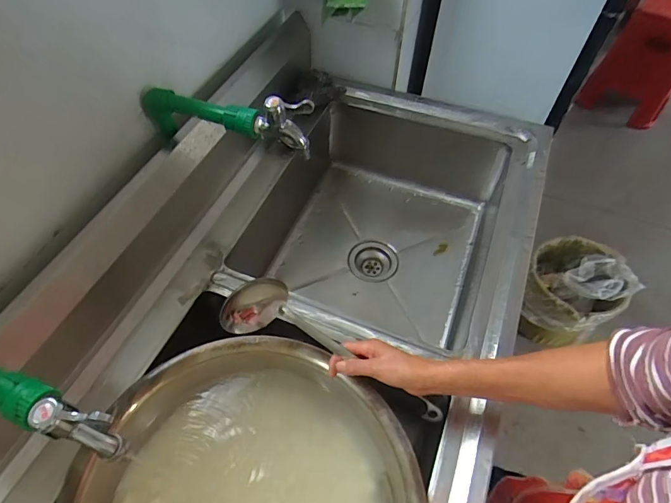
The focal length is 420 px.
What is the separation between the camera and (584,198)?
1691mm

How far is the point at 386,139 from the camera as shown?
0.954 meters

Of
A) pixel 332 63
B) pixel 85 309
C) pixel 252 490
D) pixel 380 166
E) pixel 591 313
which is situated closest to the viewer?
pixel 252 490

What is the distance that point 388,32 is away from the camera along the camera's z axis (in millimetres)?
800

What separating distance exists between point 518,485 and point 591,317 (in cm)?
64.7

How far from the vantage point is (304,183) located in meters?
1.047

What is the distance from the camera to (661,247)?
159.4cm

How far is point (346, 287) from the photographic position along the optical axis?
0.882m

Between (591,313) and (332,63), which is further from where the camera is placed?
(591,313)

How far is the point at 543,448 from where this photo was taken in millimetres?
1099

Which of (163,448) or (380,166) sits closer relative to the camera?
(163,448)

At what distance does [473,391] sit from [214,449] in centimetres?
34.3

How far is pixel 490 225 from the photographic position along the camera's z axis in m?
0.926

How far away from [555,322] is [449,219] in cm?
48.4

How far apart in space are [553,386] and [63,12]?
3.356 feet

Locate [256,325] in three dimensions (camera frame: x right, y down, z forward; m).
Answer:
(-0.101, 0.094, 0.527)

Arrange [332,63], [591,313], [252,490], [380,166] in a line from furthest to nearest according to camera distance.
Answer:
[591,313] → [380,166] → [332,63] → [252,490]

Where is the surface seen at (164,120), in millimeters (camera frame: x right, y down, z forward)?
(-267, -204, 648)

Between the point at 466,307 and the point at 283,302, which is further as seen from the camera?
the point at 466,307

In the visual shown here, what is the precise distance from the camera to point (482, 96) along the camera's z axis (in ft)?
3.459

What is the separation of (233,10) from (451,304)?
710 millimetres

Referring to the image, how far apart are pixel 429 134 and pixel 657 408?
2.107 ft

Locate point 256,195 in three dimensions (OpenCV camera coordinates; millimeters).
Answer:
(-145, -101, 761)
